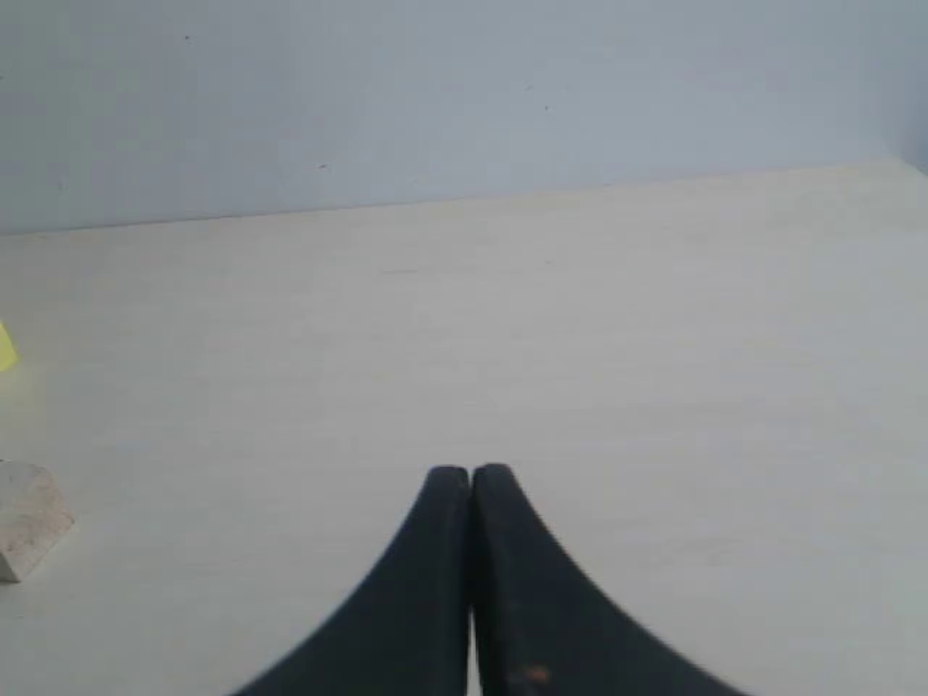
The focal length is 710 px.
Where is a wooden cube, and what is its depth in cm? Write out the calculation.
Location: (28, 519)
Opposite edges: (36, 466), (36, 567)
Span in pixels = 567 - 466 = 101 px
Physical span: about 4.9 cm
Distance = focal length * physical span / span in pixels = 710 * 4.9 / 101 = 34.4 cm
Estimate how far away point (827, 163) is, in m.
0.680
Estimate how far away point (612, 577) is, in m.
0.319
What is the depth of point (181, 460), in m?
0.408
